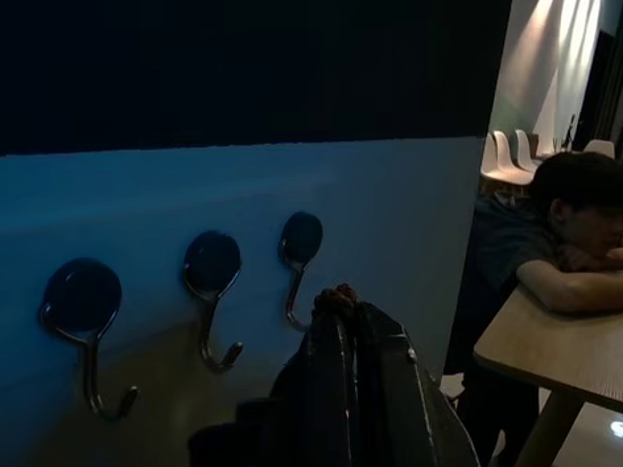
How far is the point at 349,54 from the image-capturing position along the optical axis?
0.724 feet

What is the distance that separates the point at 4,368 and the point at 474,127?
28.2 centimetres

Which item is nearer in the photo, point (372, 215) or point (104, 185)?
point (104, 185)

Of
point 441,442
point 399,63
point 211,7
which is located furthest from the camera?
point 399,63

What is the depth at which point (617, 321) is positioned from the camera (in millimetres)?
886

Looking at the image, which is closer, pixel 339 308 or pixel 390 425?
pixel 390 425

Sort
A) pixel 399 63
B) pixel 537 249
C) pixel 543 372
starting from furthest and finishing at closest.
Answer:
pixel 537 249 > pixel 543 372 > pixel 399 63

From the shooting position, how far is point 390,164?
10.35 inches

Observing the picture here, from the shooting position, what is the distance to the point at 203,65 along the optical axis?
0.546 feet

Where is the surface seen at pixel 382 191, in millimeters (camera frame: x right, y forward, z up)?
(34, 263, 20)

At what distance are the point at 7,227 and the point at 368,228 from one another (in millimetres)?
165

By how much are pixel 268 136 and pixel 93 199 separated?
0.230 ft

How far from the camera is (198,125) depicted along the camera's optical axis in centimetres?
17.0

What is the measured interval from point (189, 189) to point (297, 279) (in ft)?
0.222

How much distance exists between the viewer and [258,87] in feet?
0.610

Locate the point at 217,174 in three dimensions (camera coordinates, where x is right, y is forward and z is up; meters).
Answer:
(-0.031, 0.180, 0.019)

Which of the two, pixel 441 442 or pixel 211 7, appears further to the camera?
pixel 211 7

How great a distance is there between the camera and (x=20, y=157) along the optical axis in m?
0.130

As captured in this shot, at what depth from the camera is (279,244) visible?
21.1cm

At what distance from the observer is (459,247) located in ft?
1.178

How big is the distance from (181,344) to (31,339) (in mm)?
53

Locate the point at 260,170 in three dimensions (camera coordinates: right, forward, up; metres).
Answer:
(-0.018, 0.195, 0.022)

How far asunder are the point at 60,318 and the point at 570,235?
114.3 cm
